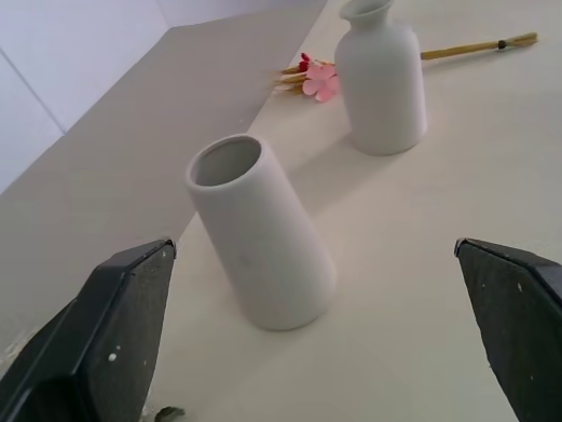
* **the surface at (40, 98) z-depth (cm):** 71.0
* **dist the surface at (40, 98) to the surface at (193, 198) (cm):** 60.5
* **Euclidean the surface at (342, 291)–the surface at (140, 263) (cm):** 26.5
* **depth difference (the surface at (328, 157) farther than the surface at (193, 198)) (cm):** 20.3
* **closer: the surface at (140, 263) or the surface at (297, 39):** surface at (140, 263)
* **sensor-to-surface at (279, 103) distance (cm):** 57.2
